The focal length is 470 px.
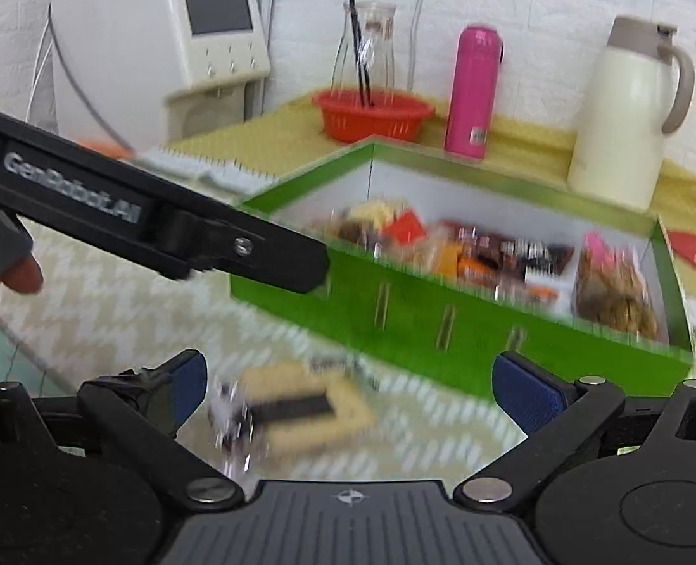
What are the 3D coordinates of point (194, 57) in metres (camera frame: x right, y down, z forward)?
(-0.246, -0.350, 0.660)

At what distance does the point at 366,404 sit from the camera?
0.815 ft

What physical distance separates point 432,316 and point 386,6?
53.3cm

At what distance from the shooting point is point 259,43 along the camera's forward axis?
30.98 inches

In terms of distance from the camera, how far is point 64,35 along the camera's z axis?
0.748 meters

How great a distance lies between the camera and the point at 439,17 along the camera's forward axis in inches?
26.21

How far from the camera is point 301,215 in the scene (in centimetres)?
36.4

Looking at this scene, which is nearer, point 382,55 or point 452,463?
point 452,463

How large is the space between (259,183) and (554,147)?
1.500 feet

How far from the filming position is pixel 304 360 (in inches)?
10.12

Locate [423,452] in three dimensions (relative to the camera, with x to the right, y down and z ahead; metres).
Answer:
(0.037, 0.085, 0.223)

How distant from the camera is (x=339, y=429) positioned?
0.718 ft

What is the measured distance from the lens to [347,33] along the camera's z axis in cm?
61.1

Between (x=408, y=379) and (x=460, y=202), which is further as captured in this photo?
(x=460, y=202)

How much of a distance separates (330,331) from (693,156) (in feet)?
2.131

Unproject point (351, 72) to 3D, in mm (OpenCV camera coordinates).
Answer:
(5, -306, 644)

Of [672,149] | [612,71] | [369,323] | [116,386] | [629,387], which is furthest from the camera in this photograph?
[672,149]

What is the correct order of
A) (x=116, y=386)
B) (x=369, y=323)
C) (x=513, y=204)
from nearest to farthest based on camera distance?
(x=116, y=386) → (x=369, y=323) → (x=513, y=204)

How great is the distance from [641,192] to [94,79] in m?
0.952

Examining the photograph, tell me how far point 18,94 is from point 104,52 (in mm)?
330

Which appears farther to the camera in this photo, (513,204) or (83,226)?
(513,204)

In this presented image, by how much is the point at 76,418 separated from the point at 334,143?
2.081ft

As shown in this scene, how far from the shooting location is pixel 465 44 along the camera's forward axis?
0.595 m
